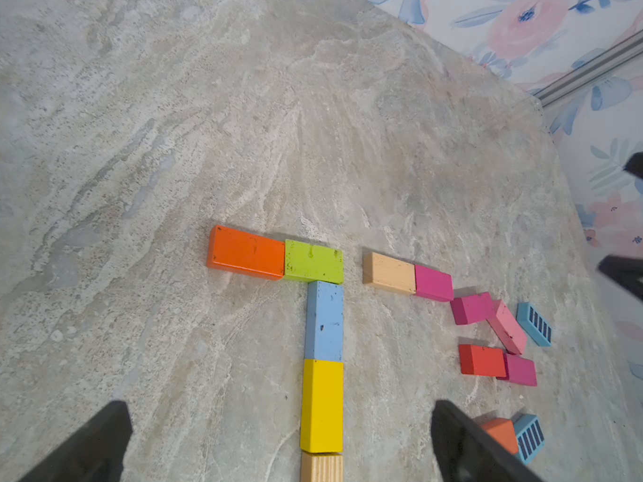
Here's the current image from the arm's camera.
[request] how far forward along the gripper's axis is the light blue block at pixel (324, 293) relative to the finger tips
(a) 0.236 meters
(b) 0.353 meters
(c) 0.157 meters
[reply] (c)
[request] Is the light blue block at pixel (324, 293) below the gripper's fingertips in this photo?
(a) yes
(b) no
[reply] (b)
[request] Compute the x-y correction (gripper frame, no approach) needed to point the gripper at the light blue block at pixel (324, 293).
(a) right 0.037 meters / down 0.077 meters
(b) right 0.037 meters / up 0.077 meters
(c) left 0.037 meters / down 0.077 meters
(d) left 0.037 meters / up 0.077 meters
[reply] (a)
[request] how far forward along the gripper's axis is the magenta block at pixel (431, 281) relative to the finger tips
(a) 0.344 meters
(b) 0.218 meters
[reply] (b)
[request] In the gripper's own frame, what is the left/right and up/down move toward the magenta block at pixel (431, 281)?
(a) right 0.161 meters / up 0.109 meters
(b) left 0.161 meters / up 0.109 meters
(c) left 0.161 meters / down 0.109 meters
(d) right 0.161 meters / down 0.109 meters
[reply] (d)
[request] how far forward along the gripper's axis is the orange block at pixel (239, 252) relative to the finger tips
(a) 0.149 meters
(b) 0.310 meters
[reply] (a)
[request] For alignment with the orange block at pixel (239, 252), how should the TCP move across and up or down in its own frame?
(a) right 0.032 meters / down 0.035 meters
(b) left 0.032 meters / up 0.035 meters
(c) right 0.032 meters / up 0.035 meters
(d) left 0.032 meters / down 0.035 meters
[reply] (d)
